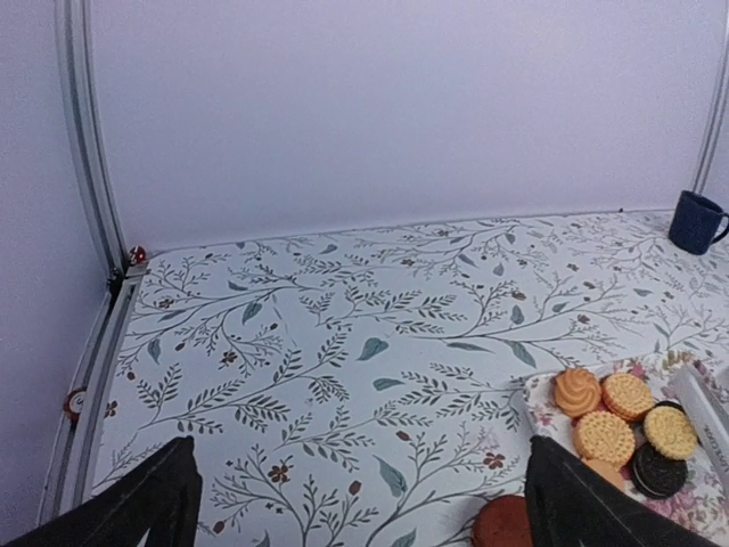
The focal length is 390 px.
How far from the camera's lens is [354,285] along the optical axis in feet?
1.280

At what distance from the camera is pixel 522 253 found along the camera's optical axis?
46.0 cm

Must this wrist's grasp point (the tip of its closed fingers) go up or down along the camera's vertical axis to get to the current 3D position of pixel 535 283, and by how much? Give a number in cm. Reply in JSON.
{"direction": "up", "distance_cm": 3.5}

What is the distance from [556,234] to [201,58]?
0.516 meters

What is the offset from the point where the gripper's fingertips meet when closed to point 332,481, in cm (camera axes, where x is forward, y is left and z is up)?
(11.8, 1.8, -7.8)

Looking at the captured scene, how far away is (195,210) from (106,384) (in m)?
0.253

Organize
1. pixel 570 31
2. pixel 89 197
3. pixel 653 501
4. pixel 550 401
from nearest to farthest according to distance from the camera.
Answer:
pixel 653 501
pixel 550 401
pixel 89 197
pixel 570 31

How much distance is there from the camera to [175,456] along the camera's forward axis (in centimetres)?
8.1

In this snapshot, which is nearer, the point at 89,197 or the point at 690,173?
the point at 89,197

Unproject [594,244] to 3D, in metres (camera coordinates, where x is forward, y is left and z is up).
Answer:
(0.494, -0.338, 0.035)

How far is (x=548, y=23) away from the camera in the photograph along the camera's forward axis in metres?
0.435

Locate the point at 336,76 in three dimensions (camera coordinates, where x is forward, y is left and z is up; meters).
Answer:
(0.414, 0.028, 0.222)

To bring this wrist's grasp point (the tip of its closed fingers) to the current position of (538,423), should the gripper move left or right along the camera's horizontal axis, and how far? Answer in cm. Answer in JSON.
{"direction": "right", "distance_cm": 12.7}

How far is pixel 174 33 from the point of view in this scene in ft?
1.106

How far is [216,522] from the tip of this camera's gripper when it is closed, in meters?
0.153

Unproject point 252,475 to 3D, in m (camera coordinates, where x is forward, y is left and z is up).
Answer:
(0.211, 0.067, -0.128)

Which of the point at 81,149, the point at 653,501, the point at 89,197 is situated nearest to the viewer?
the point at 653,501

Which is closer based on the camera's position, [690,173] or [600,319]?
[600,319]

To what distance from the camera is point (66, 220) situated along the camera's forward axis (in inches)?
12.92

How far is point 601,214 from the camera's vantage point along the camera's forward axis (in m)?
0.595

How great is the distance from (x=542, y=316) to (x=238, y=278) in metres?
0.312

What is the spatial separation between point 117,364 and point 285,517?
0.638ft

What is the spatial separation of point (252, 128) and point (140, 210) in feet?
0.569

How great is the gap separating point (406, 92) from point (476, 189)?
7.15 inches

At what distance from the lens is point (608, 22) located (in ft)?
1.474

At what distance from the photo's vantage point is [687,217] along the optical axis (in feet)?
1.573
